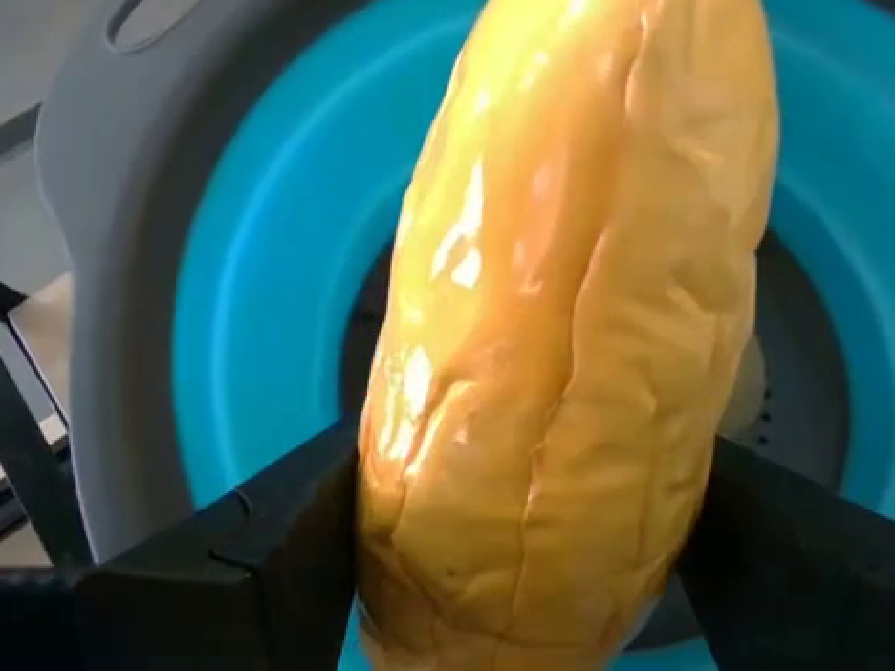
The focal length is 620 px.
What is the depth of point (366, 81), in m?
0.143
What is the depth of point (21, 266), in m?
1.314
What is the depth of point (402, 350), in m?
0.074
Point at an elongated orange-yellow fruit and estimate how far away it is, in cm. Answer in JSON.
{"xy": [567, 310], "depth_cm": 6.4}
